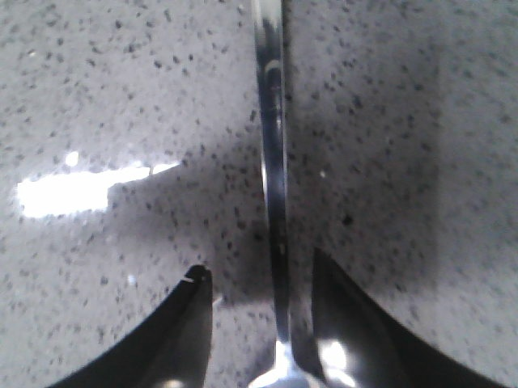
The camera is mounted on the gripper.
Q: Estimate the distance between the camera and the spoon.
A: approximately 14.3 cm
Q: Tell me the sideways distance I'd have to cover to line up with the spoon.
A: right: 0.7 cm
Q: In the gripper's own frame, where vertically is the spoon compared with the gripper's line of pointing?
A: down: 4.4 cm
